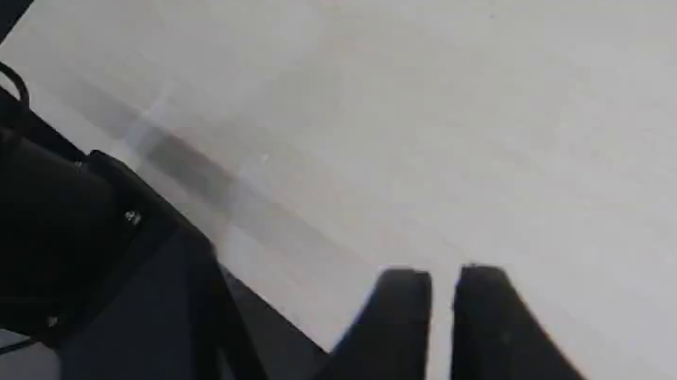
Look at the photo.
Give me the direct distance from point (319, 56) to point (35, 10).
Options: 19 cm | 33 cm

33 cm

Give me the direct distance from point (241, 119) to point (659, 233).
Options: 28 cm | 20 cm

28 cm

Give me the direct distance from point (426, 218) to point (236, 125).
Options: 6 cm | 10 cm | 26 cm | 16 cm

16 cm

